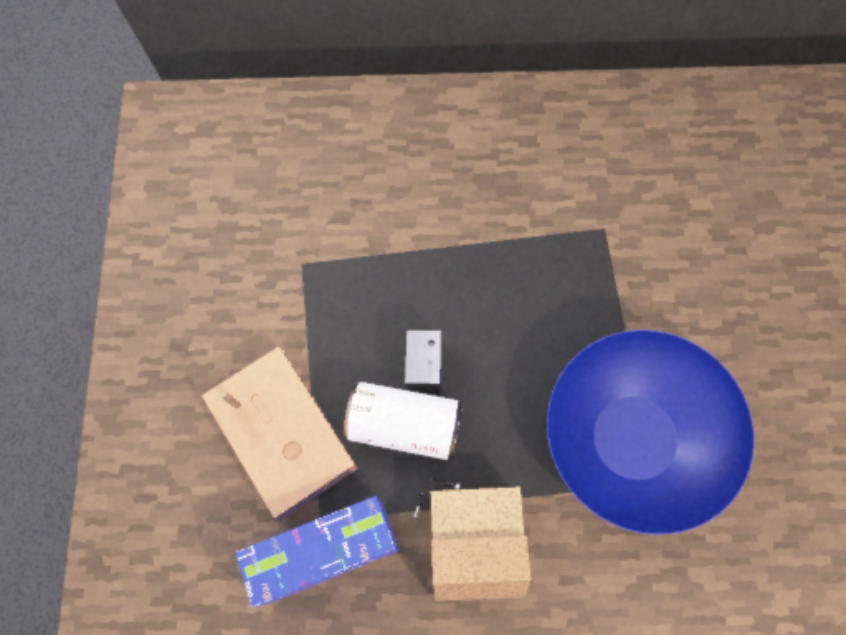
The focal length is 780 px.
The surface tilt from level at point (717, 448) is 43°.
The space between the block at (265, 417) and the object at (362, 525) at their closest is 0.9 inches.
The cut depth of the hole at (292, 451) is 0.3 inches.
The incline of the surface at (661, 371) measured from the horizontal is 40°.
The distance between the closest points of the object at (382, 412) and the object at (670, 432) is 3.7 inches.
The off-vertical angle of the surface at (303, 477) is 90°.
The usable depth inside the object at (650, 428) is 2.6 inches.
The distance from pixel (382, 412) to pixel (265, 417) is 5.5 inches.
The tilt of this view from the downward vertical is 17°.
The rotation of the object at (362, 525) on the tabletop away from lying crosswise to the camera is 21°.
